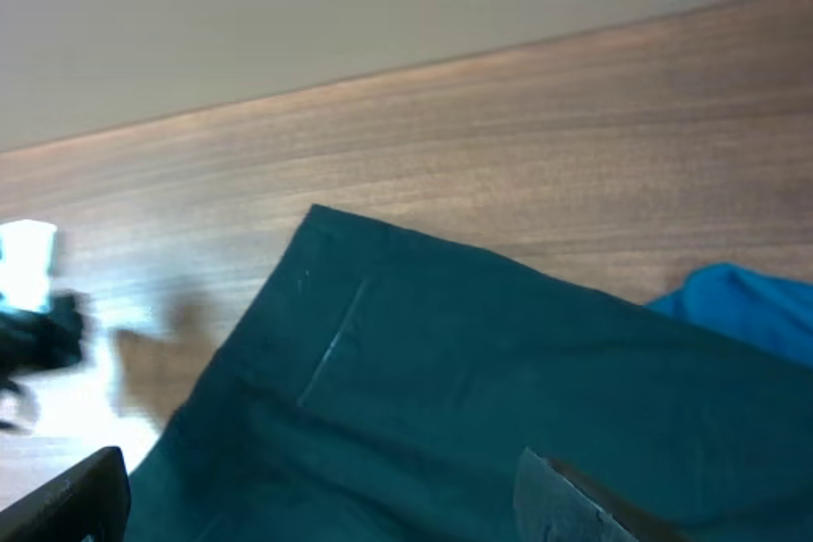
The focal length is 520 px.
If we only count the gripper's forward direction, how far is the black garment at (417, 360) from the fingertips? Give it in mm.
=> 301 millimeters
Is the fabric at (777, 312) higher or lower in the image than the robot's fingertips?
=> higher
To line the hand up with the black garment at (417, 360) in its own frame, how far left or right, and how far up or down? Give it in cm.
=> right: 7.0 centimeters / down: 16.9 centimeters
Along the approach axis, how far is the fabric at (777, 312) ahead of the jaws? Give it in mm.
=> 248 millimeters
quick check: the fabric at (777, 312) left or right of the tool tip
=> right
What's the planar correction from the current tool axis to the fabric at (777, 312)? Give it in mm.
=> right: 309 millimeters / down: 95 millimeters
